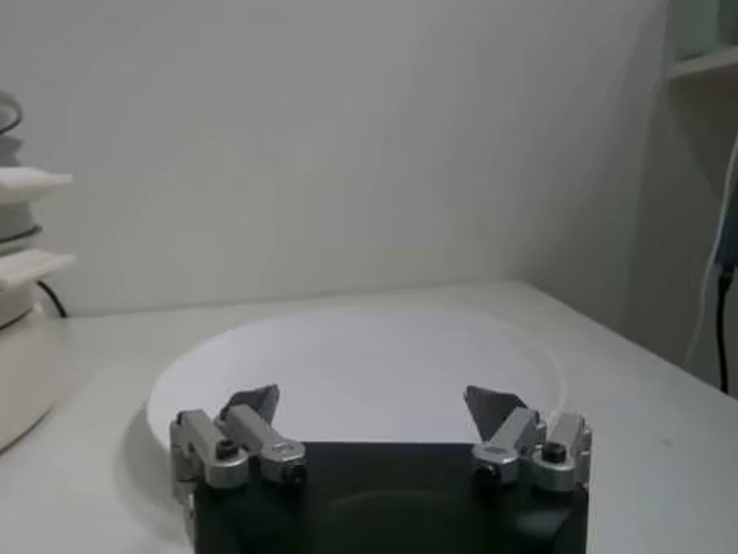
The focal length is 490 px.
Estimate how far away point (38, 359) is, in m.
0.390
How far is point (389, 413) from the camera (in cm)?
37.6
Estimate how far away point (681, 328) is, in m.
0.816
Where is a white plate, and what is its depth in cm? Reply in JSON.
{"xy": [372, 368], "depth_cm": 45.6}
